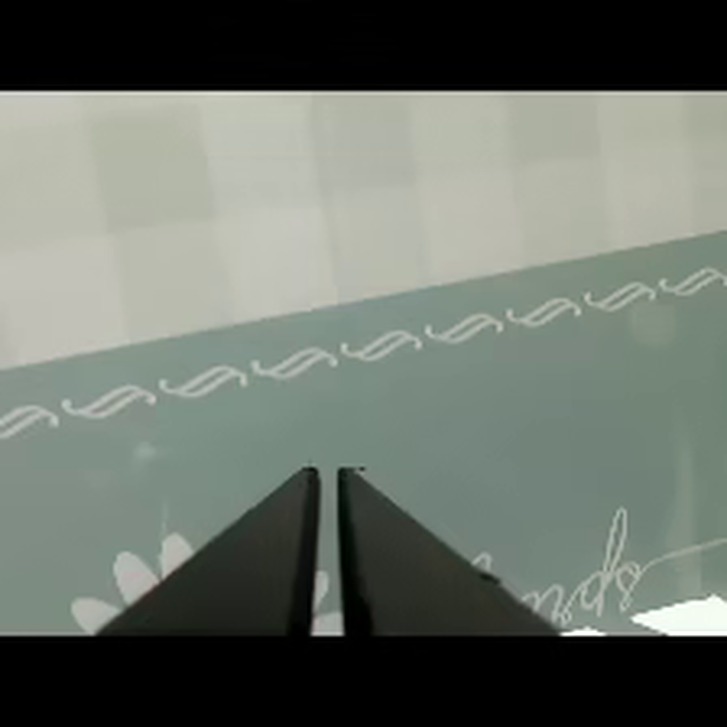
| the spot at column 355, row 397 depth value | 30.5cm |
| camera-to-spot at column 699, row 433 distance | 34.2cm |
| viewer distance to the spot at column 306, row 144 | 28.8cm |
| measured depth of the spot at column 131, row 439 | 28.7cm |
